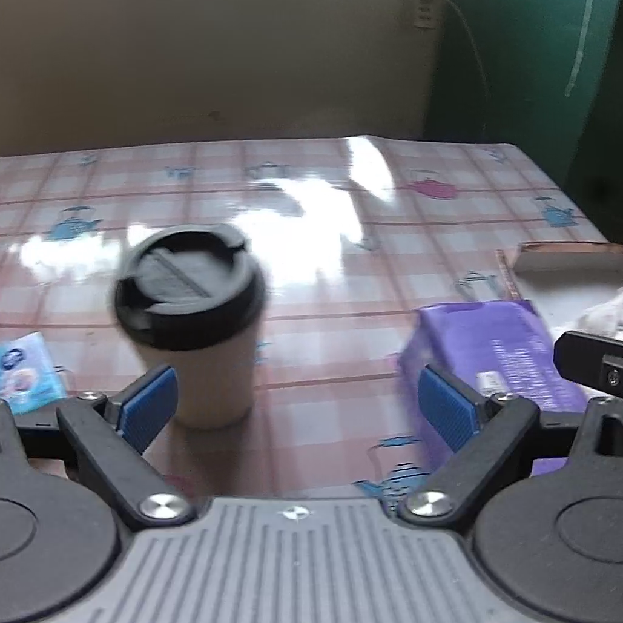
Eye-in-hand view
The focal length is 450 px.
[INFO] depth reading for the purple soft pack: 24.2 centimeters
[INFO] camera depth of the open cardboard box: 40.9 centimeters
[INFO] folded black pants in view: 0
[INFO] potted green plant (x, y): Not in the image
[INFO] pixel of the small blue packet: <22, 379>
